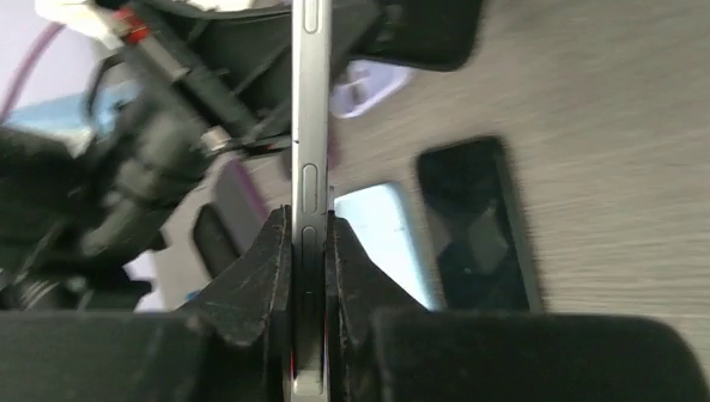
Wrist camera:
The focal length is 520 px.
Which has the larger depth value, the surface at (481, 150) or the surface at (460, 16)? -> The surface at (481, 150).
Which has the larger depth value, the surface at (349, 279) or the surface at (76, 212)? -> The surface at (76, 212).
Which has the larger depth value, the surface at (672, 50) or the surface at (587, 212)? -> The surface at (587, 212).
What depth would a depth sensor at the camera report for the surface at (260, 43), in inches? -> 9.7 inches.
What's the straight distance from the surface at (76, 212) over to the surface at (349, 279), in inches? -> 8.6 inches.
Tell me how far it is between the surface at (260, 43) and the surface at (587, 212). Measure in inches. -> 7.6 inches.
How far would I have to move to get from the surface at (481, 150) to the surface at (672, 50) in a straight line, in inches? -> 4.3 inches.
